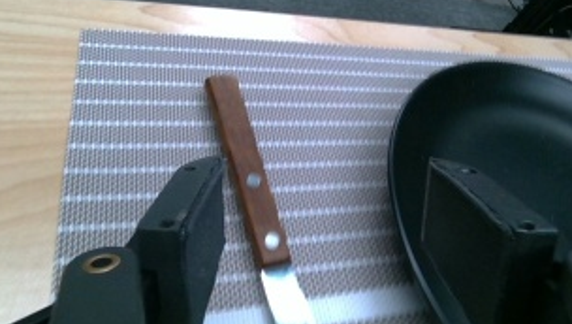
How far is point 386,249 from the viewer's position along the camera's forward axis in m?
0.182

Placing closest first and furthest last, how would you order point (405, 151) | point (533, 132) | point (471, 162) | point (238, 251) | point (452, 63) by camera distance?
point (238, 251), point (405, 151), point (471, 162), point (533, 132), point (452, 63)

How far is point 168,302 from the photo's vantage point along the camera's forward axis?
7.1 cm

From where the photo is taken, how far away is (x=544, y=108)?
0.794 feet

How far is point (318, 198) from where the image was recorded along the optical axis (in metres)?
0.189

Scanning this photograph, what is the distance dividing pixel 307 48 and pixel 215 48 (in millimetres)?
57

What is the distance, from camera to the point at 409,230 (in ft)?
0.526

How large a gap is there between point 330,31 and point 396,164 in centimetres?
12.5

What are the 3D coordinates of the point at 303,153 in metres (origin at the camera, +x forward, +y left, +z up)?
(0.202, -0.009, 0.004)

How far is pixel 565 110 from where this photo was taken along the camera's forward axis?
243mm

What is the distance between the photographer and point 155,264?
0.229ft

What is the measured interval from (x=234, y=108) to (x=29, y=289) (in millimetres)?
108

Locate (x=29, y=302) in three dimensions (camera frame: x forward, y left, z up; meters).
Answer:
(0.139, 0.088, -0.048)

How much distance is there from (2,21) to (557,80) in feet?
1.015

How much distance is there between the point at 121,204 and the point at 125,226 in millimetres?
10

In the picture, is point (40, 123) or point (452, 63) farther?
point (452, 63)

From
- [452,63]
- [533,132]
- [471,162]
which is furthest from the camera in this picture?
[452,63]

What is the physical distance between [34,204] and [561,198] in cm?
25.5

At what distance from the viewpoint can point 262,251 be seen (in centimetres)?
15.8

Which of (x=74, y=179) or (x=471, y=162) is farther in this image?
(x=471, y=162)

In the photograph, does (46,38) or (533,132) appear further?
(533,132)

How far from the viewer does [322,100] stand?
0.227 m

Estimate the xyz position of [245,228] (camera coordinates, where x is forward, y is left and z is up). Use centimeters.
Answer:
(17.1, 1.7, -2.8)
